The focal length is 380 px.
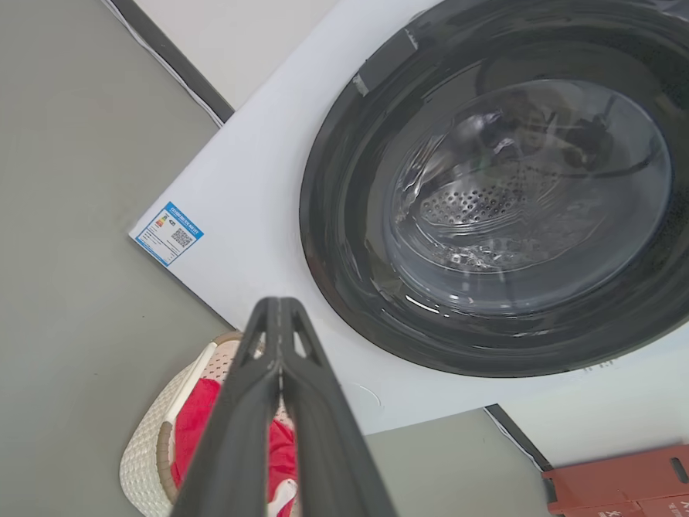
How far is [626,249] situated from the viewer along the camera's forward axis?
0.52m

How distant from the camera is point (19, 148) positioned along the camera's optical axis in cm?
54.4

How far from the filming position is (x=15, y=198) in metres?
0.50

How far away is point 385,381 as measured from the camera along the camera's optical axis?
71.3cm

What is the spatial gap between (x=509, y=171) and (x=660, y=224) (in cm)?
17.6

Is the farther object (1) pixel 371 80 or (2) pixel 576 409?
(2) pixel 576 409

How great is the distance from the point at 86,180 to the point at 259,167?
1.174 feet

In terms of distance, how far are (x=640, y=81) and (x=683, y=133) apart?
2.95 inches

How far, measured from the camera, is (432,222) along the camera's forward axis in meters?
0.56

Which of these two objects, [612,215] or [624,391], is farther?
[624,391]

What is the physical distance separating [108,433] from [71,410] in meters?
0.06

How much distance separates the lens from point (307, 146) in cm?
49.2

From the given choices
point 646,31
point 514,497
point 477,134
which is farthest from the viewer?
point 514,497

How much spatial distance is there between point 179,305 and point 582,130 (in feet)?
2.07

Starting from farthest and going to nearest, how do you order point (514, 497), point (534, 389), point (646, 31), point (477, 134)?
point (514, 497), point (534, 389), point (477, 134), point (646, 31)

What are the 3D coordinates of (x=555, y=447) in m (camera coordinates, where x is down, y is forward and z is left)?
(0.826, 1.735, -0.914)

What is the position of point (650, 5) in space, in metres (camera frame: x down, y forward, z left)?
(-0.221, 0.369, -0.267)

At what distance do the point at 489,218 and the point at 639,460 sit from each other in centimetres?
182.0

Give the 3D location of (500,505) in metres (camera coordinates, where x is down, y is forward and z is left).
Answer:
(0.827, 1.294, -0.519)

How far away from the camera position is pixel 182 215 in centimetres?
57.9

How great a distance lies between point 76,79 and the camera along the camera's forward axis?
2.368ft

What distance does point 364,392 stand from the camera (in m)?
0.74

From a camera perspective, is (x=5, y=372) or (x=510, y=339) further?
(x=510, y=339)
